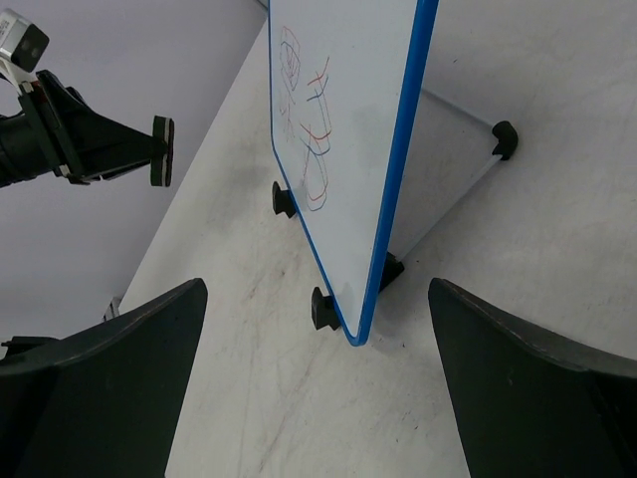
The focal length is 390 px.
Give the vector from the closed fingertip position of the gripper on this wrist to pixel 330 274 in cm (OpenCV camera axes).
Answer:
(0.9, 0.3, 11.8)

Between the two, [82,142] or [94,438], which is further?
[82,142]

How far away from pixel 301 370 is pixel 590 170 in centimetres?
22.9

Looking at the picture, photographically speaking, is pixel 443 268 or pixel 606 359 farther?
pixel 443 268

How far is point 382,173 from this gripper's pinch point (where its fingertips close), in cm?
5.8

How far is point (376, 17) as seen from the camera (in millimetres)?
152

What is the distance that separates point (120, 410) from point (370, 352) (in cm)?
19.0

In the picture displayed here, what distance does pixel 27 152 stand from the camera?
0.359 meters

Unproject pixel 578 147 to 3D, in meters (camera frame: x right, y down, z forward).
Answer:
(0.138, -0.051, 0.205)

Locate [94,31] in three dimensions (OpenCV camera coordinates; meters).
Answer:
(-0.410, -0.387, 0.699)

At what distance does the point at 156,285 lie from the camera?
652mm

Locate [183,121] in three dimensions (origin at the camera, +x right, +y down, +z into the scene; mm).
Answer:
(-285, -256, 811)

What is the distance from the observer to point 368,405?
0.241m

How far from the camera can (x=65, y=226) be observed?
0.742 metres

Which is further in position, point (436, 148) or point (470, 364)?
point (436, 148)

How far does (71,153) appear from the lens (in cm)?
35.3

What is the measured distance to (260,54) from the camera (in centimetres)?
73.4

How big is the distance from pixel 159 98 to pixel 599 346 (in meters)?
0.828

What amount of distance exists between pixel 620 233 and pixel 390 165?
11.4 centimetres

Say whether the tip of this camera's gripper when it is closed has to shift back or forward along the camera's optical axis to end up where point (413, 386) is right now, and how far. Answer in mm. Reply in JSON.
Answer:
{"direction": "forward", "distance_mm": 74}

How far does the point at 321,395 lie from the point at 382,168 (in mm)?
178

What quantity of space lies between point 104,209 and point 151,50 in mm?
327

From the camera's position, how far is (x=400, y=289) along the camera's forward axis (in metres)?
0.258

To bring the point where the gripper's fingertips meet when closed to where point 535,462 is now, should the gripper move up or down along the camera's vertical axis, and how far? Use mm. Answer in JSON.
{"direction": "down", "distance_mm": 27}

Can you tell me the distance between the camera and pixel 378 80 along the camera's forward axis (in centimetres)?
15.7

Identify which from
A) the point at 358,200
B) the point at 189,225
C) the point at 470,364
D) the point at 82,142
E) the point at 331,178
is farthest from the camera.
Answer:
the point at 189,225

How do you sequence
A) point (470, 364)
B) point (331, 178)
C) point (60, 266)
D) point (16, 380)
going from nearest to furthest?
point (16, 380) → point (470, 364) → point (331, 178) → point (60, 266)
